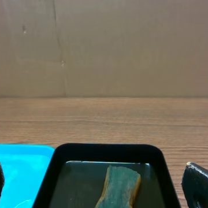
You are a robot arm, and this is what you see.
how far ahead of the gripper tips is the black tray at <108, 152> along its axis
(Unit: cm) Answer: 20.5
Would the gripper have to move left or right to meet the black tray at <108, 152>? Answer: right
